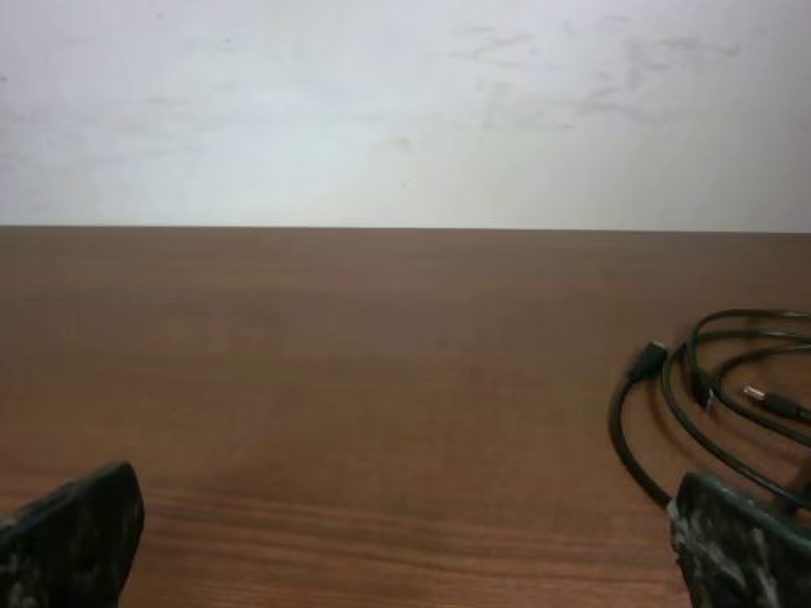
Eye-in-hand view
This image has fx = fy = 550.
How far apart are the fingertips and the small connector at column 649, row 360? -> 34.3cm
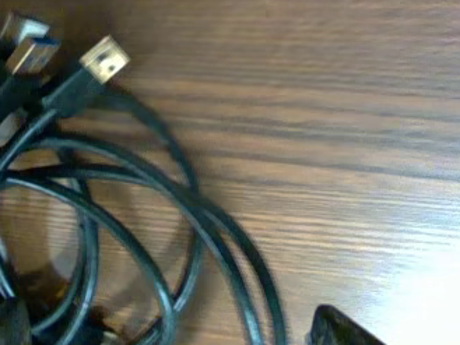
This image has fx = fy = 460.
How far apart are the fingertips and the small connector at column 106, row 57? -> 9.5cm
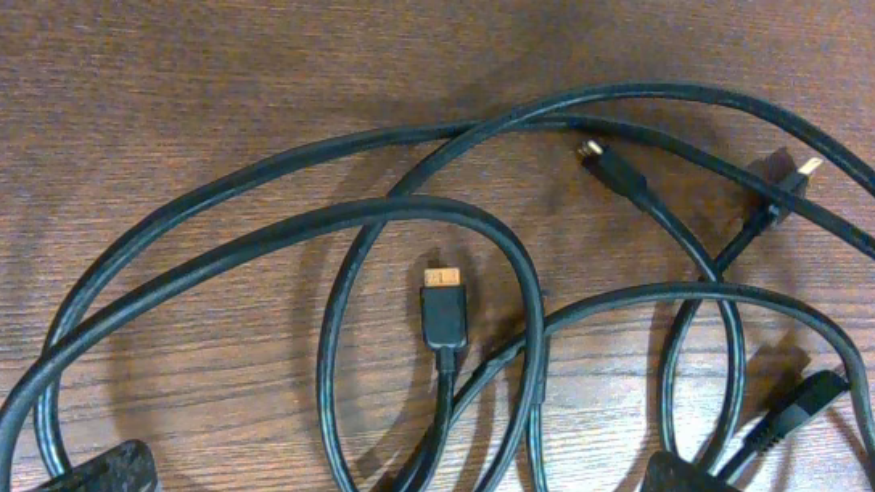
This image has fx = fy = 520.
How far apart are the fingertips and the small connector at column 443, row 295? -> 8.7cm
